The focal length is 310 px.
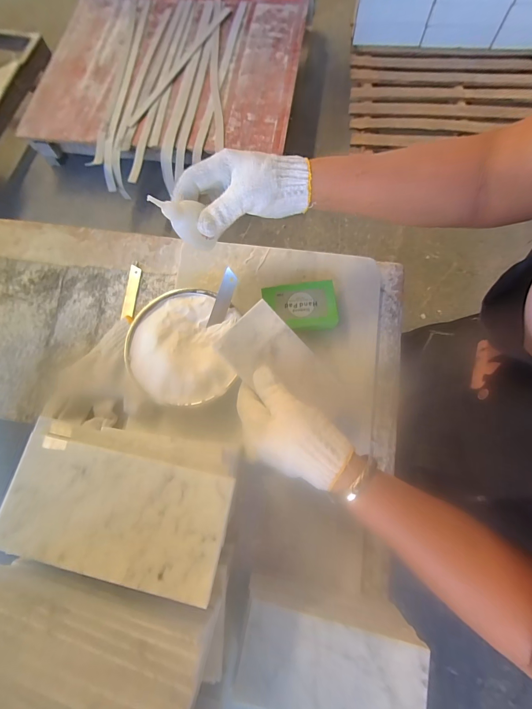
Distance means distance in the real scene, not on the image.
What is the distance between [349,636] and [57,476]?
0.892 ft

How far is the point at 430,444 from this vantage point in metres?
0.426

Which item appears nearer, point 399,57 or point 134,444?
point 134,444

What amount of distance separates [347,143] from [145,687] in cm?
201.4

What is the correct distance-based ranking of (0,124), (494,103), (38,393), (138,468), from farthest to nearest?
(0,124) > (494,103) > (38,393) > (138,468)

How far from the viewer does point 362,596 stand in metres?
0.322

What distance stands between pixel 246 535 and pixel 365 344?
0.274 m

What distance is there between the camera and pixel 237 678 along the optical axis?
25.9 centimetres

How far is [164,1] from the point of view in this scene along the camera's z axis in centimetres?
163.6

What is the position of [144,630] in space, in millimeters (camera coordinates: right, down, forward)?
(-77, 174, 194)

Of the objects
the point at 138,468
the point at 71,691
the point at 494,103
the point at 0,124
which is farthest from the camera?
the point at 0,124

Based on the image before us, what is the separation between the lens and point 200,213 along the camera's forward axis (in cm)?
31.2

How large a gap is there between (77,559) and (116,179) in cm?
158.3

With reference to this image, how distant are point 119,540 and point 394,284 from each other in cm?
43.1

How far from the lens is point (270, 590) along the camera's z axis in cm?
29.9

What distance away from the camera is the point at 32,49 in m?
1.583

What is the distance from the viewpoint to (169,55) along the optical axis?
1.522 m

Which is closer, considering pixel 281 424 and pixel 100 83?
pixel 281 424

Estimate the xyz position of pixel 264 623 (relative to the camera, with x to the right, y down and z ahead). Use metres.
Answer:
(-0.002, 0.235, 0.268)

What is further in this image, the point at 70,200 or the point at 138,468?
the point at 70,200

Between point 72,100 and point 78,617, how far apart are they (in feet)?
6.575

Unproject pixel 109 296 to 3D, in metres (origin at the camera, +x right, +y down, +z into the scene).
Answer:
(-0.231, -0.086, 0.455)

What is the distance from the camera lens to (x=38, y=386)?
413mm
